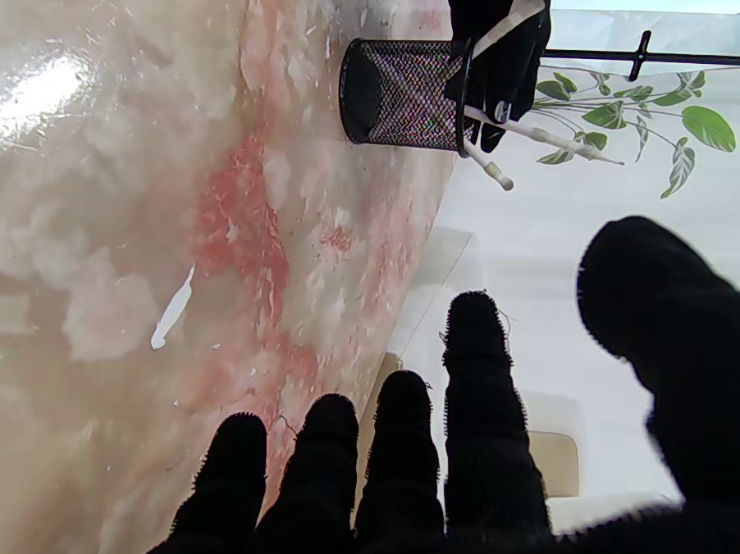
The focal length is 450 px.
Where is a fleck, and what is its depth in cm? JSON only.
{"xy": [172, 315], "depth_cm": 22.9}
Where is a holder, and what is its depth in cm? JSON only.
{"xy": [396, 96], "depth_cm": 35.0}
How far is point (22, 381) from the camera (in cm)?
16.4
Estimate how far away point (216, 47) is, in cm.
22.2
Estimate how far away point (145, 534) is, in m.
0.24
